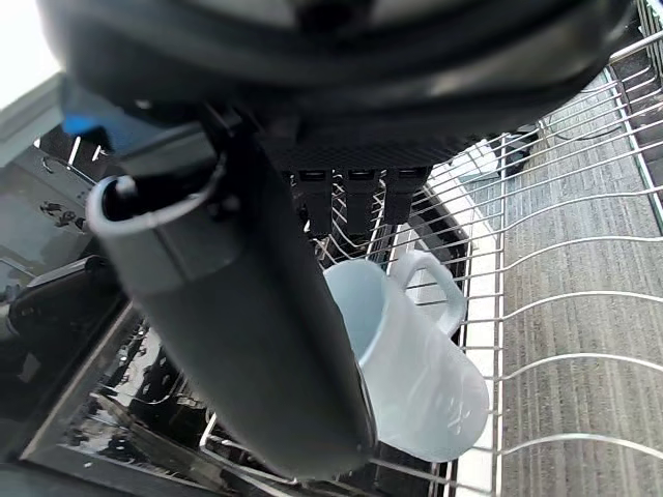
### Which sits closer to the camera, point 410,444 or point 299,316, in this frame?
Point 299,316 is closest.

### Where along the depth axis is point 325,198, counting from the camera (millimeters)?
About 131 mm from the camera.

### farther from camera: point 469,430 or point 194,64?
It would be point 469,430.

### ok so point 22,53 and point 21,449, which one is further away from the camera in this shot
Point 22,53 is the farther one.

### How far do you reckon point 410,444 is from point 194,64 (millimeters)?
It comes to 191 mm.

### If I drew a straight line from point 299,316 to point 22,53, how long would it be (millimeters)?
Around 320 mm.

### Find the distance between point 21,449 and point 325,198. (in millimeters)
Estimated: 231 mm.

